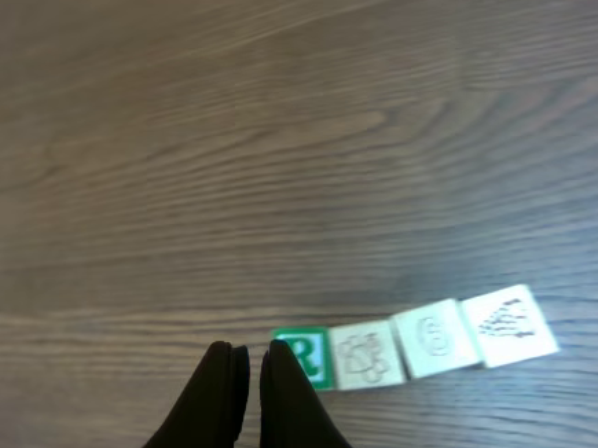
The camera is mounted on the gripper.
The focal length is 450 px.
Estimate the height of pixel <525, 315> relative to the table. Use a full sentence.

Relative to the table, the height of pixel <525, 315> is 30 mm.

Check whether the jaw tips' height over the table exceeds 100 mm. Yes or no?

yes

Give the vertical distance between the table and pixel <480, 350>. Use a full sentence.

Measured up from the table, pixel <480, 350> is at 30 mm.

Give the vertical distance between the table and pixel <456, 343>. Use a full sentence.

Measured up from the table, pixel <456, 343> is at 30 mm.

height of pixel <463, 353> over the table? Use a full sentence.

Pixel <463, 353> is 30 mm above the table.

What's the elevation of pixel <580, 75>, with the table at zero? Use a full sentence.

Relative to the table, the height of pixel <580, 75> is 0 mm.

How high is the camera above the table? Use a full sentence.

The lens's height over the table is 261 mm.

